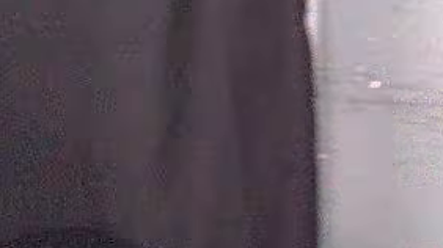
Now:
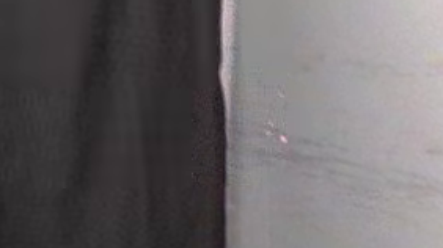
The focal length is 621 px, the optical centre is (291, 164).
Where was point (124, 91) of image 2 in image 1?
[210, 44]
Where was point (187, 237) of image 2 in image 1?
[280, 189]
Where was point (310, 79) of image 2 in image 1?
[402, 20]
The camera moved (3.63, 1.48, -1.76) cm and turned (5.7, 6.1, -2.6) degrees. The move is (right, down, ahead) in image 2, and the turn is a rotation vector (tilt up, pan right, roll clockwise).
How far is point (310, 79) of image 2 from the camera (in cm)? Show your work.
Match in image 1: (402, 20)
Lens distortion: small
With the camera's turn undone = (402, 20) rotated by (-5.7, -6.1, 2.6) degrees = (338, 89)
Parallax in x = 338 - 310 = 28 px
Pixels from centre = 338 - 291 = 47 px
Depth = (focal length * move right - pixels from centre * move ahead) / parallax = (621 * 3.63 - 47 * (-1.76)) / 28 = (2254.23 - (-82.72)) / 28 = 2336.95 / 28 = 83.5 cm
